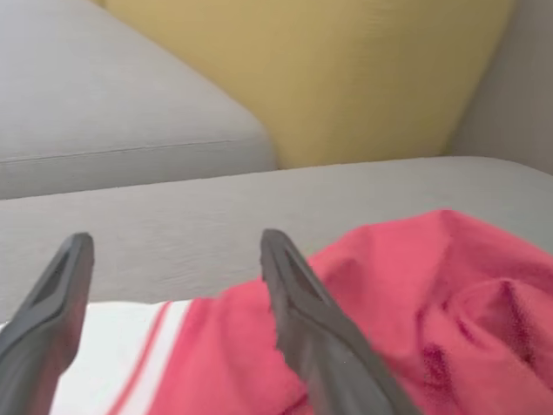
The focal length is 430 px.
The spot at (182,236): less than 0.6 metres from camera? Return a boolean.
True
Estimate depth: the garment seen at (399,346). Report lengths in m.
0.214 metres.
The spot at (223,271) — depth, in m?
0.288 metres.
